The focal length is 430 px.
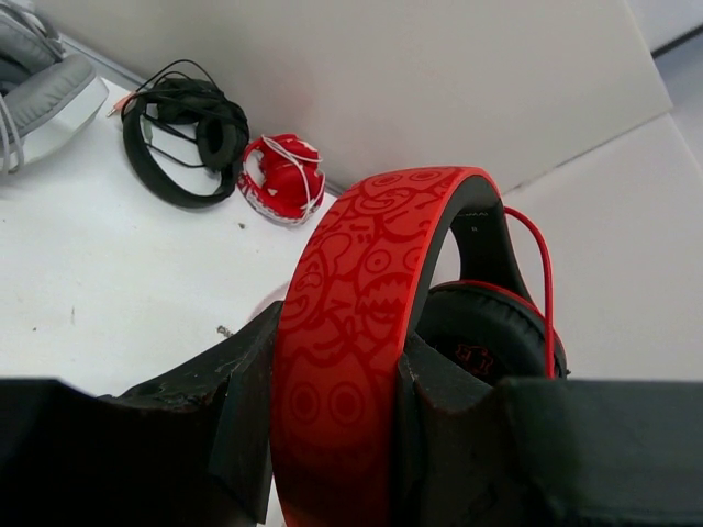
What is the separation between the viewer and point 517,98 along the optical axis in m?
0.712

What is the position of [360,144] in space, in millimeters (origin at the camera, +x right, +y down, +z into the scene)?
(17, -222, 780)

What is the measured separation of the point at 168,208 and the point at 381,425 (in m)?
0.521

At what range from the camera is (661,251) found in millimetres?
730

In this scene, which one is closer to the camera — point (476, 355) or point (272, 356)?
point (272, 356)

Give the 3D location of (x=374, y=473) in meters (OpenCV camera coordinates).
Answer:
(0.005, 0.045, 0.093)

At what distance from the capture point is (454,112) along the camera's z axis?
73.0cm

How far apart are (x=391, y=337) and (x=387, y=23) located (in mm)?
585

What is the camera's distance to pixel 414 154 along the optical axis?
81.9 centimetres

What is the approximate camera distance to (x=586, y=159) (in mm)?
855

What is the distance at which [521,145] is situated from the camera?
2.702ft

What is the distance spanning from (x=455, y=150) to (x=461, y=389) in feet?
2.639

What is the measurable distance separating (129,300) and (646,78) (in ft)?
2.742

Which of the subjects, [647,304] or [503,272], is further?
[647,304]

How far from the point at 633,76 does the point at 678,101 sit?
0.144 meters

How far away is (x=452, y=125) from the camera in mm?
757

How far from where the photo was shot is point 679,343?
2.244 ft

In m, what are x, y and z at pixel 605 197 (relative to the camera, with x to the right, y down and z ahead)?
(0.483, -0.134, 0.813)

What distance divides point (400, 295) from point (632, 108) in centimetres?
86.8

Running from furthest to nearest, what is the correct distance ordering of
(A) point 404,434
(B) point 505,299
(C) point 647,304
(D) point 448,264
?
(D) point 448,264
(C) point 647,304
(B) point 505,299
(A) point 404,434

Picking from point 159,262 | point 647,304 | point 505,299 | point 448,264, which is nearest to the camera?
point 505,299

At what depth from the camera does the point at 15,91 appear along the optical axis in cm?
38.0

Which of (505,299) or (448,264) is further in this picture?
(448,264)
